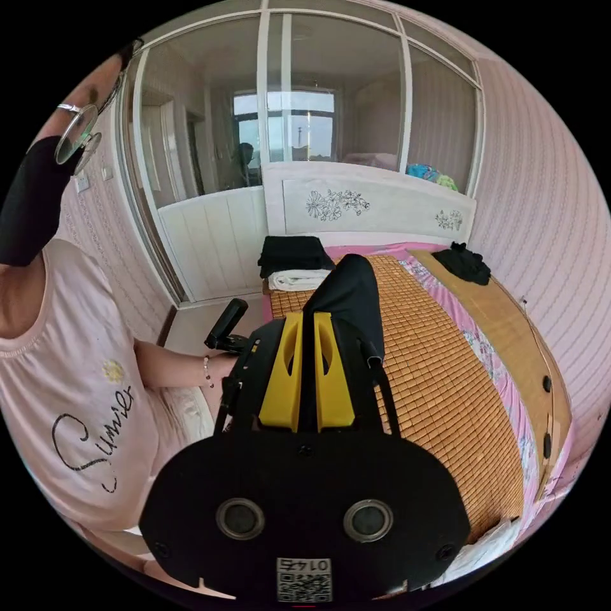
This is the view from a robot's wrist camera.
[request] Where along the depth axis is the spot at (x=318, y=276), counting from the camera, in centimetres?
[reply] around 75.3 centimetres
